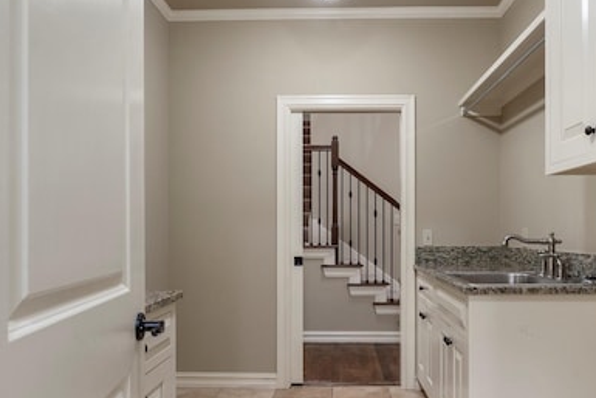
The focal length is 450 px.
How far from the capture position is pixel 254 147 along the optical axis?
3425mm

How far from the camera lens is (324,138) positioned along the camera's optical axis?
6.31m

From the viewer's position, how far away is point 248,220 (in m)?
3.40

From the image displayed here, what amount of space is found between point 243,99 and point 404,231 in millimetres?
1534

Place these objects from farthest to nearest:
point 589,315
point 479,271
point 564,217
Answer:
point 479,271 > point 564,217 > point 589,315

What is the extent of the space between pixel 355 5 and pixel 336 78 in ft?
1.66

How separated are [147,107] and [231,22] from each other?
3.06 ft

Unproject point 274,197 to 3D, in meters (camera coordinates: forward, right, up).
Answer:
(3.38, -0.16, 0.00)

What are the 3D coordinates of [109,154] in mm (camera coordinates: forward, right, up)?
(922, -364, 84)

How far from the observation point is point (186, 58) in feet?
11.5

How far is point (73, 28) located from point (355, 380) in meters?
3.23

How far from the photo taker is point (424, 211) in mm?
3252

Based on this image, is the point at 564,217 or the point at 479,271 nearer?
the point at 564,217

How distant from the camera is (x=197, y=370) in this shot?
10.9 ft

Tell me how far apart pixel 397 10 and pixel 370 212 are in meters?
2.82

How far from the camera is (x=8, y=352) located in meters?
0.58

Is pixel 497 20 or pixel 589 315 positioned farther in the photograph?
pixel 497 20

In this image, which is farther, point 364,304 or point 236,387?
point 364,304

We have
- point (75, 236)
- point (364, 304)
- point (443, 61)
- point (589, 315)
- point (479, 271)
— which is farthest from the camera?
point (364, 304)

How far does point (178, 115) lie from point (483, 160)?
2.27m

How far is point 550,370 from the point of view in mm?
1788

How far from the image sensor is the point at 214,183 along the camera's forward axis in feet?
11.3

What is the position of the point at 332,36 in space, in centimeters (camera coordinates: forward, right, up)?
(340, 26, 117)
